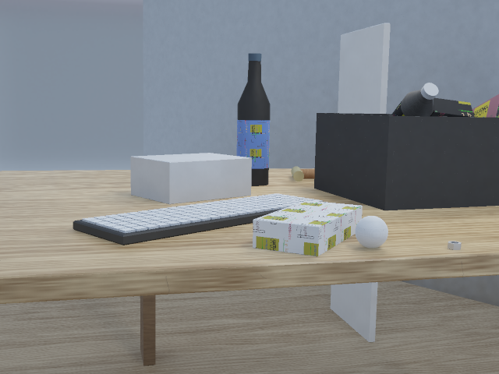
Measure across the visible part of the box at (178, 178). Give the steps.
Physical size ≈ 24.0 cm
Edges: (131, 181), (251, 175)
Apparent size = √((251 − 131)² + (181 − 175)²) = 120 px
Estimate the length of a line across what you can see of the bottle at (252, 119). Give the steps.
Physical size ≈ 7.3 cm
Edges: (237, 119), (269, 119)
Apparent size = 269 − 237 = 32 px
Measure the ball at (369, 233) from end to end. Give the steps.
Physical size ≈ 4.1 cm
Edges: (360, 243), (383, 220)
Apparent size = √((383 − 360)² + (243 − 220)²) = 33 px
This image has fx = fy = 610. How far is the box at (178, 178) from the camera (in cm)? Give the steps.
Depth = focal length × physical size / apparent size = 610 × 24.0 / 120 = 122.0 cm
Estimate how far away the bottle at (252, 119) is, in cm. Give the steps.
Depth = focal length × physical size / apparent size = 610 × 7.3 / 32 = 139.2 cm
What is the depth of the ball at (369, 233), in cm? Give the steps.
Depth = focal length × physical size / apparent size = 610 × 4.1 / 33 = 75.8 cm
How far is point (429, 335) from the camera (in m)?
3.03
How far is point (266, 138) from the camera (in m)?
1.40
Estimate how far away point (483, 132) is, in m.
1.14
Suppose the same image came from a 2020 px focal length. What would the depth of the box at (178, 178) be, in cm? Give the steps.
Depth = focal length × physical size / apparent size = 2020 × 24.0 / 120 = 404.0 cm
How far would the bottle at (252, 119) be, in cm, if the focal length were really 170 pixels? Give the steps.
Depth = focal length × physical size / apparent size = 170 × 7.3 / 32 = 38.8 cm
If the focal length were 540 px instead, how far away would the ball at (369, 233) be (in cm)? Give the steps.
Depth = focal length × physical size / apparent size = 540 × 4.1 / 33 = 67.1 cm
